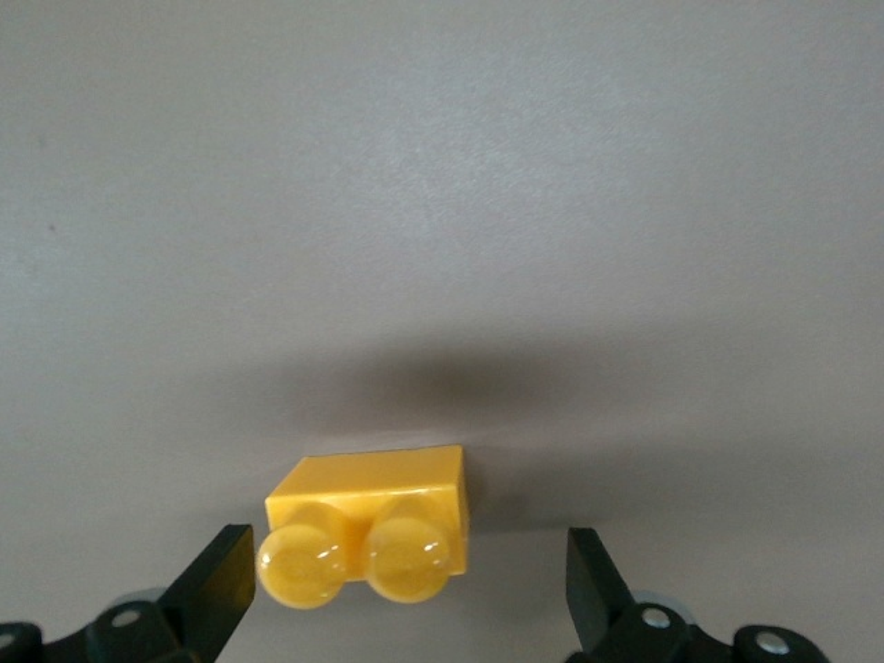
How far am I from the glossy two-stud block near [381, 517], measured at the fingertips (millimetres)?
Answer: 13 millimetres
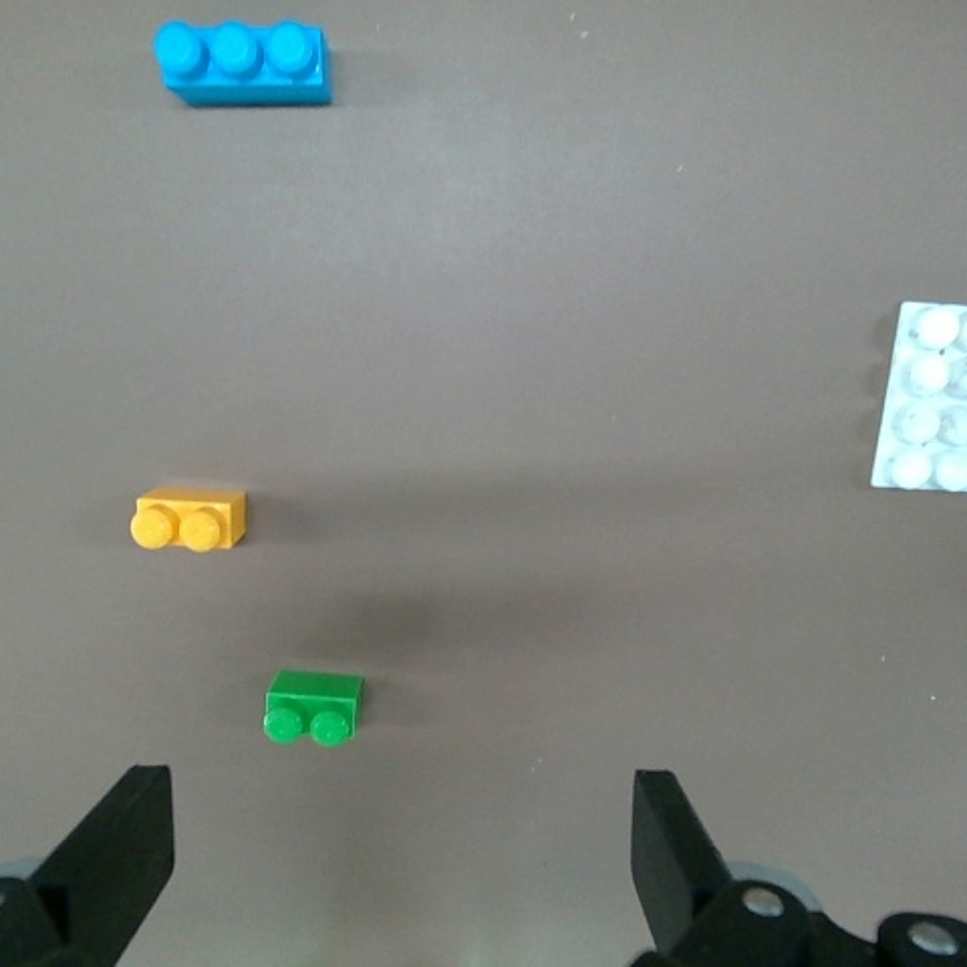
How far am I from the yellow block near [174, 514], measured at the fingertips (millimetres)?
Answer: 386 millimetres
